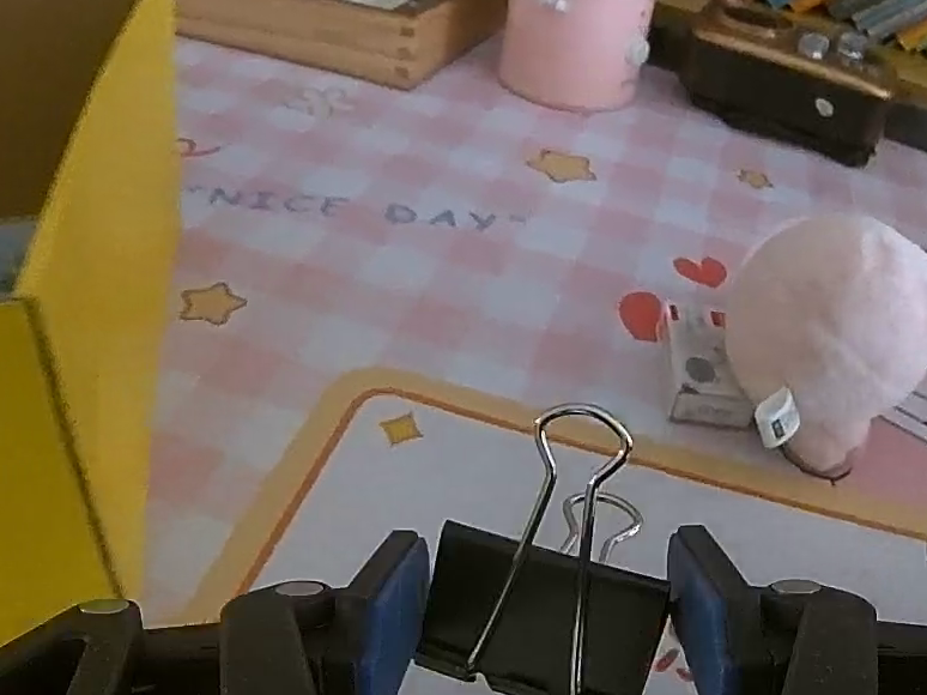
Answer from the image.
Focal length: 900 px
Which statement about distance from the camera is true: the black binder clip is nearer or the pink plush toy is nearer? Format: JSON -> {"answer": "the black binder clip is nearer"}
If a scanner moves across this frame right to left, which of the pink plush toy or the black binder clip gets scanned earlier? Format: JSON -> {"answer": "the pink plush toy"}
If this photo were printed on thin paper, held up to a light and viewed from the back, on which side would the pink plush toy be: right or left? Format: JSON -> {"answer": "left"}
With a depth crop keeping only points closer than some threshold, which of the pink plush toy or the black binder clip could be kept while the other is removed? Format: JSON -> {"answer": "the black binder clip"}
